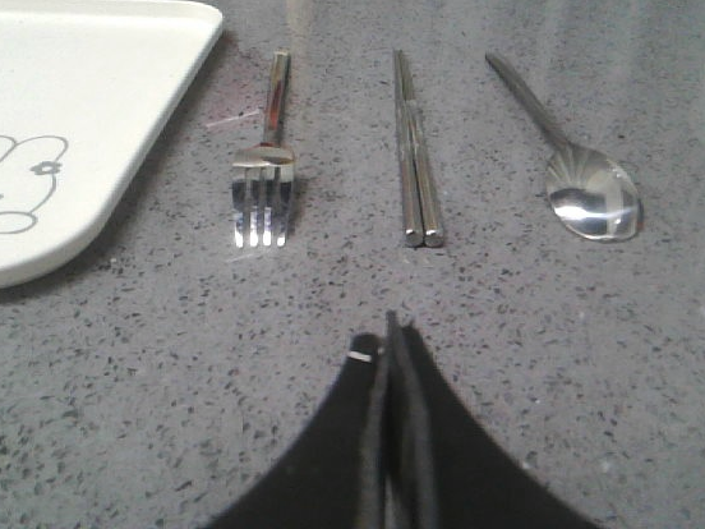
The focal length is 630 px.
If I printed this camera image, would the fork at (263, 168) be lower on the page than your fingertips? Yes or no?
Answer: No.
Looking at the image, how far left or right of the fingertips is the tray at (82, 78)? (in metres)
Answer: Something like 0.159m to the left.
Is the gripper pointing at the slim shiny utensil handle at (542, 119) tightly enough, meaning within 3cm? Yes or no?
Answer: no
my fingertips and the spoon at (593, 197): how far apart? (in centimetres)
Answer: Close to 16.5cm.
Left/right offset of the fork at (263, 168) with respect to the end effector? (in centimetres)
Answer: 4.6cm to the left to line up with the fork at (263, 168).
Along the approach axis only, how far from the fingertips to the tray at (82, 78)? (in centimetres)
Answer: The tray at (82, 78) is 23.5cm ahead.
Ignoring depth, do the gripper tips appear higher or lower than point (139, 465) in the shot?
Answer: The gripper tips are higher in the shot.
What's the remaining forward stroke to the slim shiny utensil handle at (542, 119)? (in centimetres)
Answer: Around 20.5cm to go.
